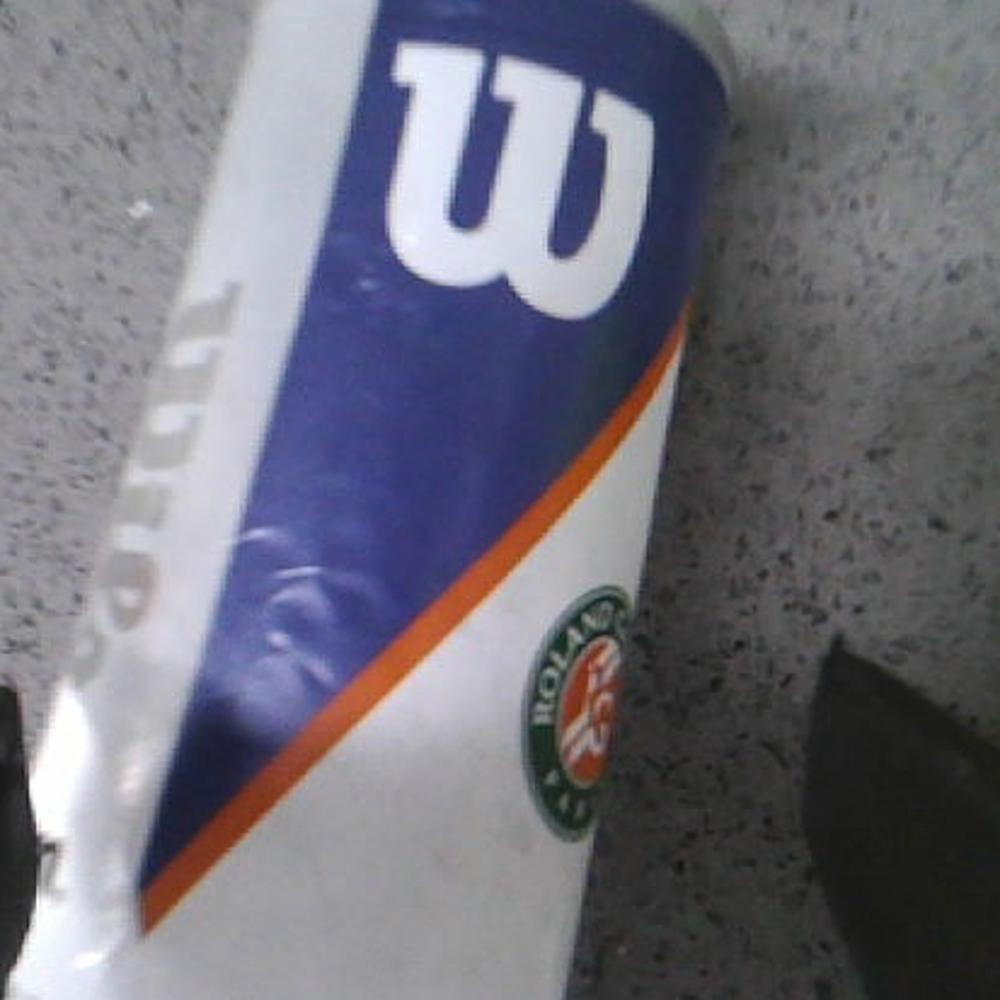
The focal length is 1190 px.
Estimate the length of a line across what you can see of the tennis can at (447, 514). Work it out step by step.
Actual size ≈ 6.6 cm
Edges: (131, 455), (645, 552)
Size in the image = √((645 - 131)² + (552 - 455)²) = 523 px
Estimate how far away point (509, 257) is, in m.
0.142
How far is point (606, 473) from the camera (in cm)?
14.4
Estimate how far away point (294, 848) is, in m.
0.126
